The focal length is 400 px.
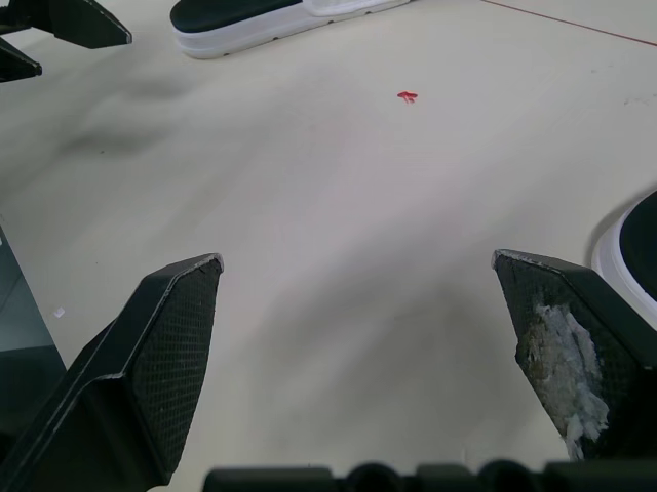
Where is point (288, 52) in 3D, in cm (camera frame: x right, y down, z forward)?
(-3.3, -15.8, 32.3)

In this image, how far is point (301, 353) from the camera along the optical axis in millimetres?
167

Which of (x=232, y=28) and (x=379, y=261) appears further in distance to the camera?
(x=232, y=28)

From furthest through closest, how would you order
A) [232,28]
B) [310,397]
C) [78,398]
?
[232,28]
[310,397]
[78,398]

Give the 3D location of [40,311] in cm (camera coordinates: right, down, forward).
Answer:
(-15.9, 3.6, 21.6)

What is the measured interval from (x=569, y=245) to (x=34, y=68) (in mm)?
261

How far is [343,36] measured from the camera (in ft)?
1.058

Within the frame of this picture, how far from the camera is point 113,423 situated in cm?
5.9

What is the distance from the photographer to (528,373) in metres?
0.084

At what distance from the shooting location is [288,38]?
335 mm

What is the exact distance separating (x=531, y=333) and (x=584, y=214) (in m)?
0.133

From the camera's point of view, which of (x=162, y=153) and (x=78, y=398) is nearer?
(x=78, y=398)

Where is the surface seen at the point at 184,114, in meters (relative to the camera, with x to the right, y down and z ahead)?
(-0.108, -0.098, 0.295)

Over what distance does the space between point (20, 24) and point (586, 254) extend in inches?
13.09

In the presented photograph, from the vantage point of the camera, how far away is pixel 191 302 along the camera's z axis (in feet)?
0.267

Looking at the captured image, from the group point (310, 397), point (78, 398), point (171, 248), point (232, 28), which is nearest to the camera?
point (78, 398)

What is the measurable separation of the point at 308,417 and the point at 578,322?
0.358ft

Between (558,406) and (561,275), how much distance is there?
0.024 m

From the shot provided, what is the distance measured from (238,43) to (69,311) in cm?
24.3

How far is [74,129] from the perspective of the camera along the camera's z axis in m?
0.307

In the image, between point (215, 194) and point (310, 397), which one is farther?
point (215, 194)

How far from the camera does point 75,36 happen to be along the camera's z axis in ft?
0.772

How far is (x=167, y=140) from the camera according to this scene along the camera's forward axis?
27.8 centimetres
